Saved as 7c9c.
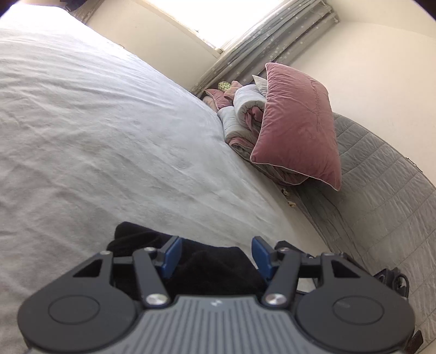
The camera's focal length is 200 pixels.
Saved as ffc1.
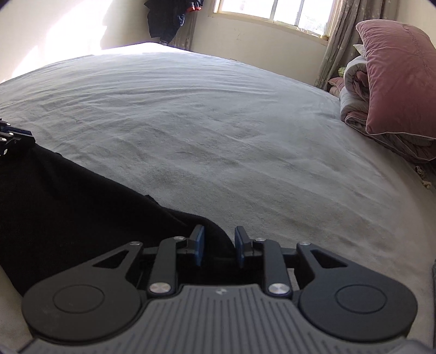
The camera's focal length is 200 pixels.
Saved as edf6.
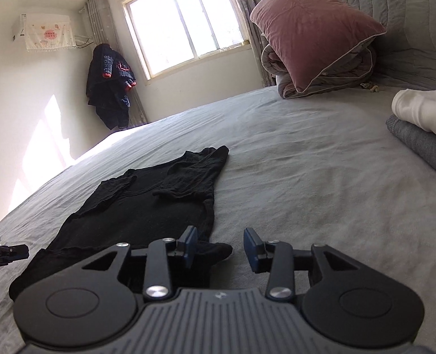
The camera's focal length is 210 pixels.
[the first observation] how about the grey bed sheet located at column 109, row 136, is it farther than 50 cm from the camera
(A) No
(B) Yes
A
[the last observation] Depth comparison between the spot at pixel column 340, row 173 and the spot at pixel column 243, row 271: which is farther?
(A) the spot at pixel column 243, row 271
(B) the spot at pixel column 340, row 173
B
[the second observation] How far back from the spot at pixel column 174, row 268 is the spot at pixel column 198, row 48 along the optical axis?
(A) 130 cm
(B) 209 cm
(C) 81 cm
B
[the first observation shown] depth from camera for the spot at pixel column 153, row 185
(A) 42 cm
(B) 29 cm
B
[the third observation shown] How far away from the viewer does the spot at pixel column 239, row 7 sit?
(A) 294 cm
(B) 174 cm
B
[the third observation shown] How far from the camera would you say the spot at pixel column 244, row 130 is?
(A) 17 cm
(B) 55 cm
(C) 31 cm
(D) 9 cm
B
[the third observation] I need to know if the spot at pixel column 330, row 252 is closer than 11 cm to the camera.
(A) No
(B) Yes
B
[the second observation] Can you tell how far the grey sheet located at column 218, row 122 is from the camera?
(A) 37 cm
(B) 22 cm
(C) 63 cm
A
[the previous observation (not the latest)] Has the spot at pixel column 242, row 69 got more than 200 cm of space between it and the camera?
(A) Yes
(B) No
B
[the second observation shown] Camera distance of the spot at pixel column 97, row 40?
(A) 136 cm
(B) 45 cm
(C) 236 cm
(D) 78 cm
A
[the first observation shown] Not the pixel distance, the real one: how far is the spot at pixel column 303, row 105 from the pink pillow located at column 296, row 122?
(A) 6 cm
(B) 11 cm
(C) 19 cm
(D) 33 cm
B
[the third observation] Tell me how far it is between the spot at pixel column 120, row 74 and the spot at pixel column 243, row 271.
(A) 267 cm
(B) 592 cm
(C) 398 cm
A
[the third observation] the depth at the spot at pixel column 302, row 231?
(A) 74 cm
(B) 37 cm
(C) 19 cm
C
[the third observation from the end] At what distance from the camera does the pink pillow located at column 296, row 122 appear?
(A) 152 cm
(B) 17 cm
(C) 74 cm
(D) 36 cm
C
